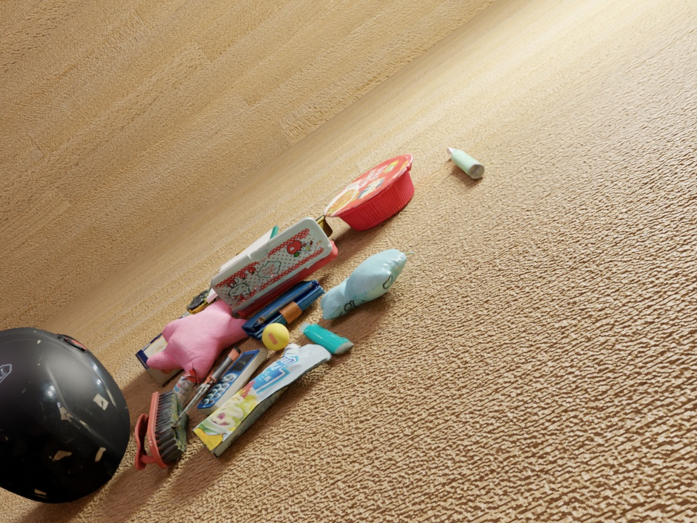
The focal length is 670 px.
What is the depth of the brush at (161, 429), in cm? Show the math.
Edge pixels: (166, 391), (166, 467)
Real size across the line of sight ≈ 10.6 cm
Size in the image = 467 − 391 = 76 px
Distance = focal length × real size / size in the image = 670 × 10.6 / 76 = 93.4 cm
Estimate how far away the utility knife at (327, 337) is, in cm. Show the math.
Edge pixels: (302, 327), (349, 350)
Real size across the line of sight ≈ 7.1 cm
Size in the image = √((349 − 302)² + (350 − 327)²) = 52 px
Distance = focal length × real size / size in the image = 670 × 7.1 / 52 = 91.5 cm
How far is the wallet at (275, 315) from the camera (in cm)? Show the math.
Edge pixels: (248, 336), (319, 283)
Real size across the line of sight ≈ 14.2 cm
Size in the image = √((319 − 248)² + (336 − 283)²) = 89 px
Distance = focal length × real size / size in the image = 670 × 14.2 / 89 = 106.9 cm
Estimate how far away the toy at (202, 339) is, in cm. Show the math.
Edge pixels: (151, 368), (220, 299)
Real size across the line of sight ≈ 17.0 cm
Size in the image = √((220 − 151)² + (368 − 299)²) = 98 px
Distance = focal length × real size / size in the image = 670 × 17.0 / 98 = 116.2 cm
